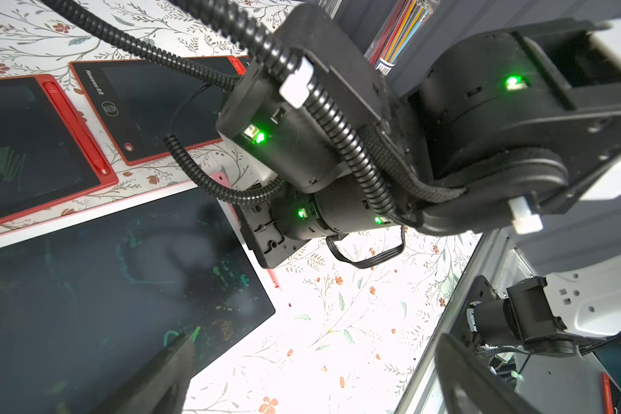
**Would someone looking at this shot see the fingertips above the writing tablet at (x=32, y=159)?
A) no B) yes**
A

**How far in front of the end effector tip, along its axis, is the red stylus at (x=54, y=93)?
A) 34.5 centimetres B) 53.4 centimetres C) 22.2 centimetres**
C

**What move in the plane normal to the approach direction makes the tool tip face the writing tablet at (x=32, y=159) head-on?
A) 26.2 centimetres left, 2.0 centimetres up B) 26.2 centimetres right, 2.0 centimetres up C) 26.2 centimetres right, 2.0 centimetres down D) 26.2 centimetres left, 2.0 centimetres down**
A

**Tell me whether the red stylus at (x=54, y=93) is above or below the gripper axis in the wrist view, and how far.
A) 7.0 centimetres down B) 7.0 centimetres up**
B

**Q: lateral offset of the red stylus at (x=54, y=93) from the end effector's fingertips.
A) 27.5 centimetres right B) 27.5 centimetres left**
B

